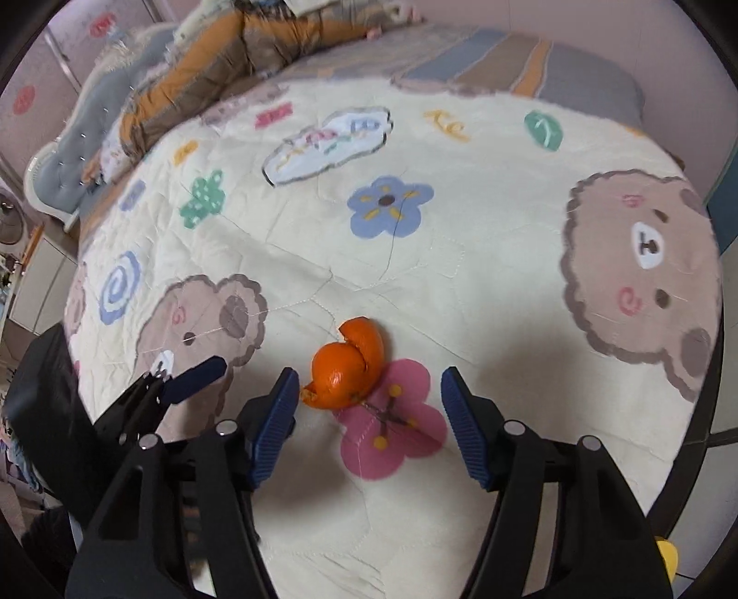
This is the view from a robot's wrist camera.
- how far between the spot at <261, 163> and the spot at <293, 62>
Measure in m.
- 0.928 meters.
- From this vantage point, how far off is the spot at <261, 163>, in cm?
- 33.5 centimeters.
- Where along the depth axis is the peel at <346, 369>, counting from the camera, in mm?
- 170 millimeters.
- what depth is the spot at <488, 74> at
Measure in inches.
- 18.5 inches.
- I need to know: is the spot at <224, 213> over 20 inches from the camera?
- No.
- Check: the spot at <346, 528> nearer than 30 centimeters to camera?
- Yes.
